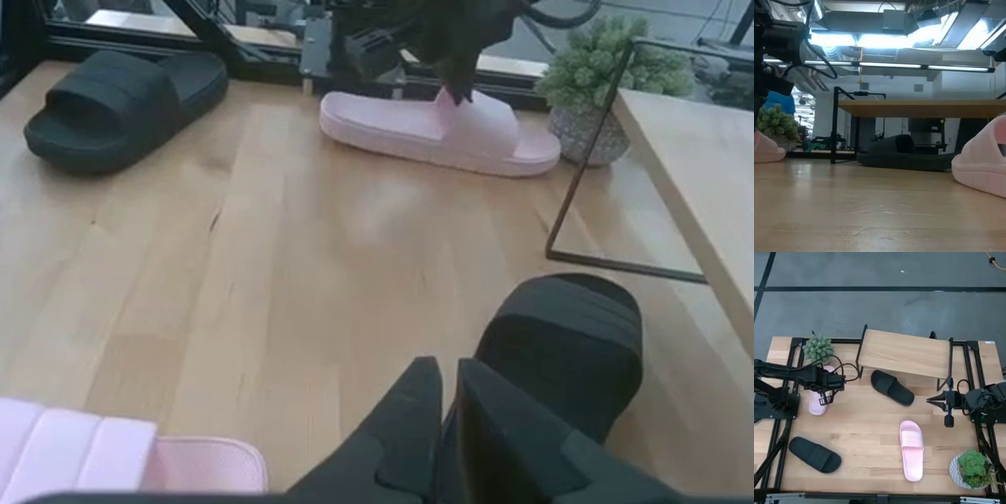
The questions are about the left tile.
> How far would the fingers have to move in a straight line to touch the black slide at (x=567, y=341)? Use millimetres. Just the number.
218
